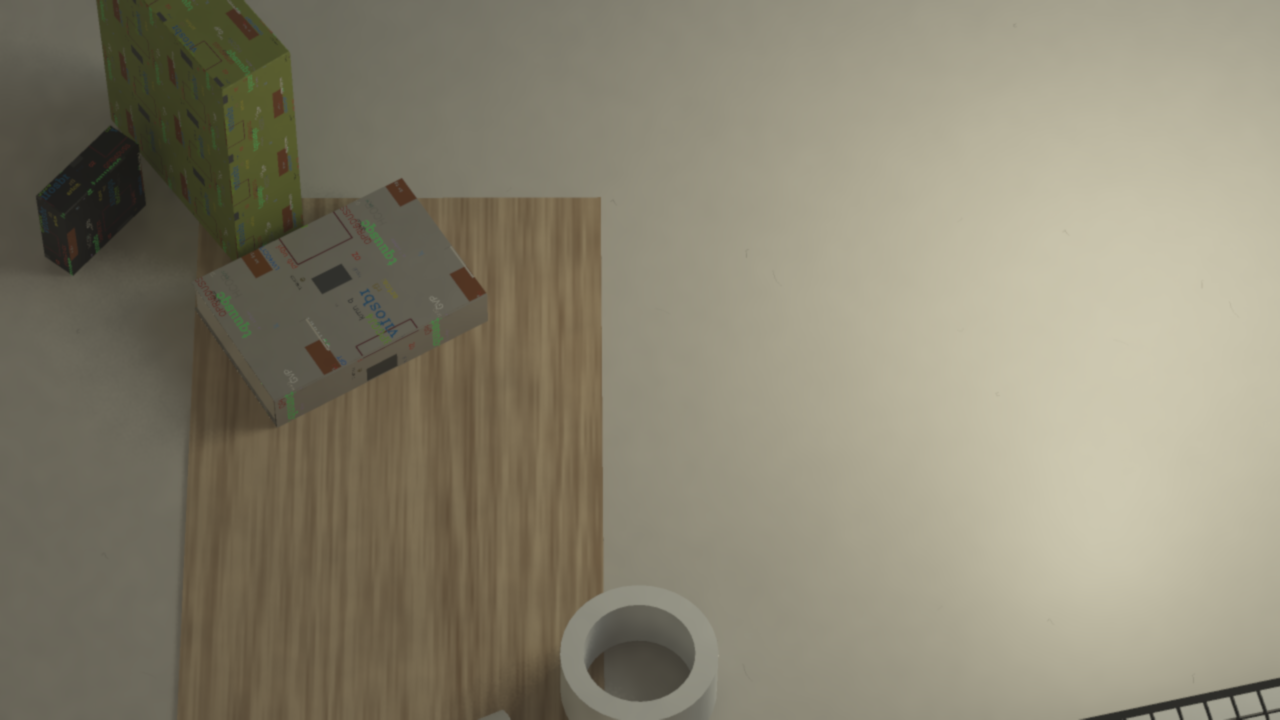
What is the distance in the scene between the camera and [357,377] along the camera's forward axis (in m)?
3.757

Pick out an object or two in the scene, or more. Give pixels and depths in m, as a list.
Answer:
- box (208,111): 3.691 m

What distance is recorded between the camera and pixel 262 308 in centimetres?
376.2

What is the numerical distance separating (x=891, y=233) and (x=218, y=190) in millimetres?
488

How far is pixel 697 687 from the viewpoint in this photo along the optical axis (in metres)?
3.578

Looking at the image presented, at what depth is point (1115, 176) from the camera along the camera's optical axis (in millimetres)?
3876

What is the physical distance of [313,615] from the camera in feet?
12.015

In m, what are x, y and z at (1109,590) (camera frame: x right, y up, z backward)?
(0.325, -0.160, -3.681)

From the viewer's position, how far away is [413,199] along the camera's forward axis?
381.5 centimetres

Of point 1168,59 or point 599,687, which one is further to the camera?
point 1168,59

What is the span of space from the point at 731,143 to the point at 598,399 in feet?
0.804

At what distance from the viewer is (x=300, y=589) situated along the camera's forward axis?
144.64 inches

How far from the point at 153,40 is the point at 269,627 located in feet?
1.377

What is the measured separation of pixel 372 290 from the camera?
3771 millimetres

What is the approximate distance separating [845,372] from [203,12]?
523 millimetres

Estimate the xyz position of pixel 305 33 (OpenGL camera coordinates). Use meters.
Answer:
(-0.248, 0.242, -3.941)
